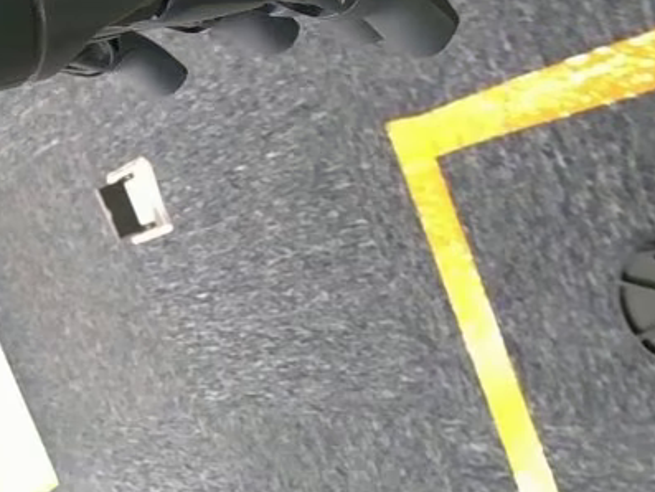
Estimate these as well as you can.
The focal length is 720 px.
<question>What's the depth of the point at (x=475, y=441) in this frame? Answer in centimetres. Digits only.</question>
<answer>76.7</answer>
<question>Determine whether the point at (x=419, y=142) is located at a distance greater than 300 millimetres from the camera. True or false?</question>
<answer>True</answer>
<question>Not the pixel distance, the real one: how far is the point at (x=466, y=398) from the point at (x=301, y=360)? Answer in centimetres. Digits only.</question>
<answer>20.6</answer>
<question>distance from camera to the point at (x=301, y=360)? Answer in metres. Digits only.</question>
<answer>0.865</answer>
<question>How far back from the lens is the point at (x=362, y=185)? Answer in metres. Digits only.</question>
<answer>0.733</answer>
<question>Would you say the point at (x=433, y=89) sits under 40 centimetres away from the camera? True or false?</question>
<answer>False</answer>
